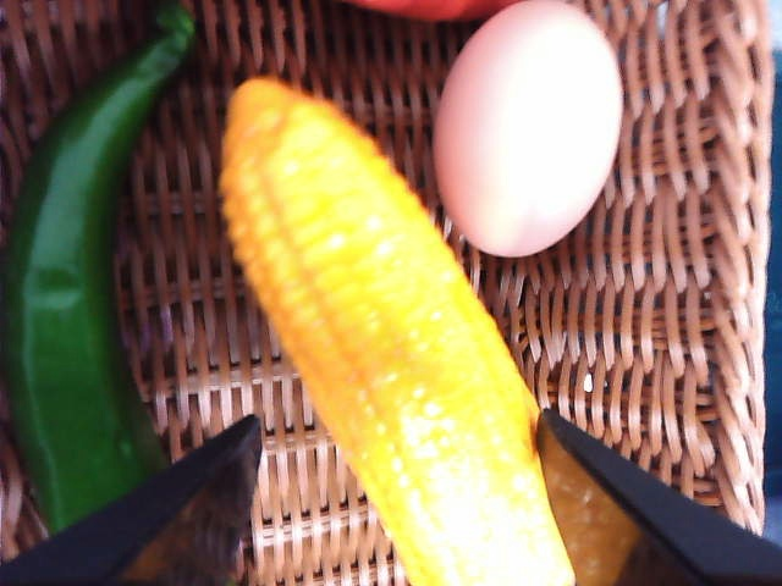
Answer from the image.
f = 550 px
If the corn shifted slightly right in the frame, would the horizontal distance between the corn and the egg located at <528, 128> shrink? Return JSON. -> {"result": "yes"}
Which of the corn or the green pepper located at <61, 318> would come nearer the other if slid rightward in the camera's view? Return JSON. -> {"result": "the green pepper"}
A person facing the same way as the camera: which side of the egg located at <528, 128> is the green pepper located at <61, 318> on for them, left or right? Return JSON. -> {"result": "left"}
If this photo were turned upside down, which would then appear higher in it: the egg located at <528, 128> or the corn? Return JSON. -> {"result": "the corn"}
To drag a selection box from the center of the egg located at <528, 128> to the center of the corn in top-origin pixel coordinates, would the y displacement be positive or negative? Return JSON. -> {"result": "positive"}
